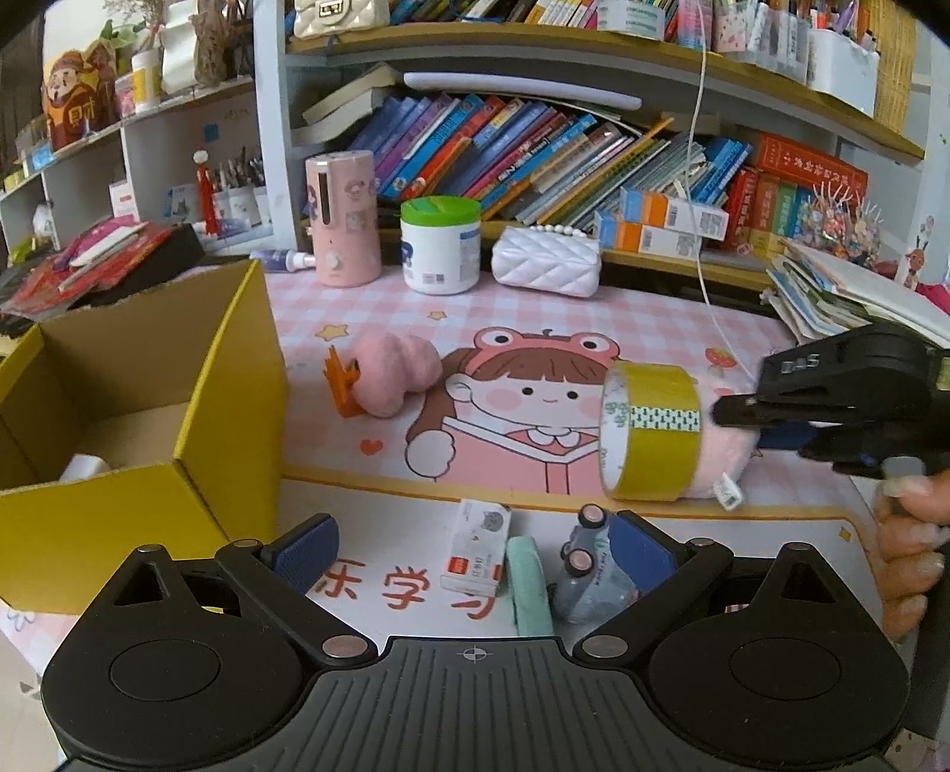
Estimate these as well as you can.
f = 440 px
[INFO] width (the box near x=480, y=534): 0.030 metres
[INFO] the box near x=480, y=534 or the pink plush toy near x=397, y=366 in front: the box
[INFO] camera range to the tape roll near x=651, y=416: 0.230 metres
